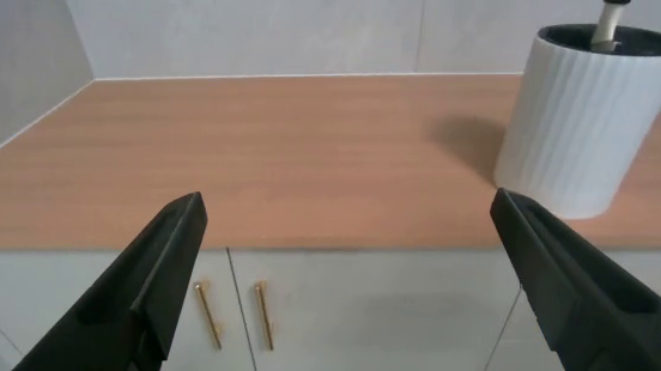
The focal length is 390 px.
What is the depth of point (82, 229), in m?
0.491
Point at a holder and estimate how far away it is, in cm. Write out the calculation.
Location: (583, 120)
Edge pixels: (524, 72), (644, 136)
Size in pixels = sqrt((644 - 524)^2 + (136 - 72)^2) = 136 px
Physical size ≈ 15.1 cm
Distance = focal length * physical size / size in pixels = 390 * 15.1 / 136 = 43.3 cm
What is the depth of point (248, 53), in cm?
93.0
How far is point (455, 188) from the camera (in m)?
0.549
